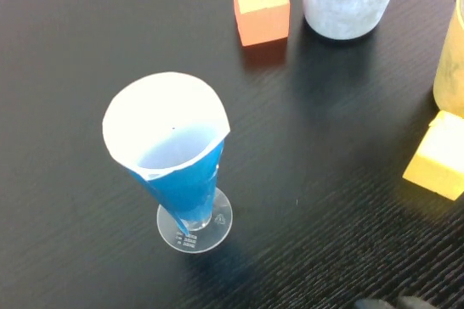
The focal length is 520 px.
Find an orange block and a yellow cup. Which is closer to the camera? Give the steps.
Orange block: pixel (263, 17), depth ≈ 38.4 cm
Yellow cup: pixel (449, 76), depth ≈ 33.0 cm
Compare the depths: 33.0 < 38.4
Answer: yellow cup
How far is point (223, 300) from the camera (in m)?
0.33
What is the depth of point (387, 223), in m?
0.34
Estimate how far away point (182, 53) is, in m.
0.42
